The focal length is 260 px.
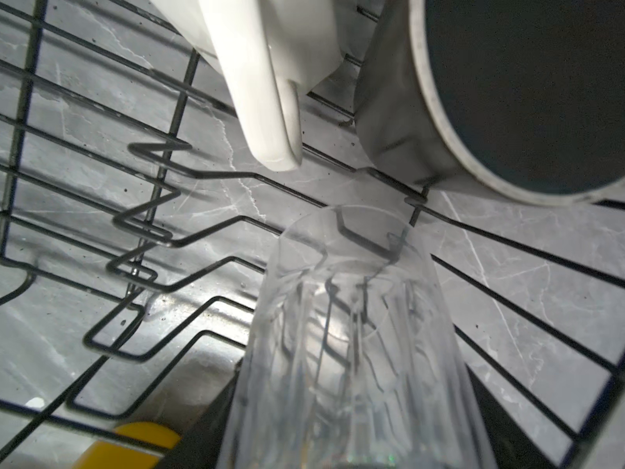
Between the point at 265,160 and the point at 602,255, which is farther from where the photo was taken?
the point at 602,255

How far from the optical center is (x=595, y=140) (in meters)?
0.05

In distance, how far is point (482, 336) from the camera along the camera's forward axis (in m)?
0.19

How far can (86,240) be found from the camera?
20.3 cm

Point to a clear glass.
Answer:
(349,324)

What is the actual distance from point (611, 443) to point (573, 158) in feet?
1.04

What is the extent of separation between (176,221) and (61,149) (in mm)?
78

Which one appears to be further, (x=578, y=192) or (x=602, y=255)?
(x=602, y=255)

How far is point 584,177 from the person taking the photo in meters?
0.05

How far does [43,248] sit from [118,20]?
146 mm

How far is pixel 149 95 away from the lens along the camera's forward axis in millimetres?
178

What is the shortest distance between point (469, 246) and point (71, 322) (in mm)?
291

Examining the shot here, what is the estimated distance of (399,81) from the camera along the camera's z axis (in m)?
0.06

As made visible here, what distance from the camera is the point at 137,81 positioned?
177mm

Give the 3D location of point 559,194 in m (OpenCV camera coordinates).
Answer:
(0.058, -0.009, 0.054)

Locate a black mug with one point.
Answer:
(547, 93)

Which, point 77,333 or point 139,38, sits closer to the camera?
point 139,38

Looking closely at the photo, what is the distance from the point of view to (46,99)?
7.27 inches

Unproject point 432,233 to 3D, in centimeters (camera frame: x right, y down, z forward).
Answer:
(8.7, -0.1, 17.8)
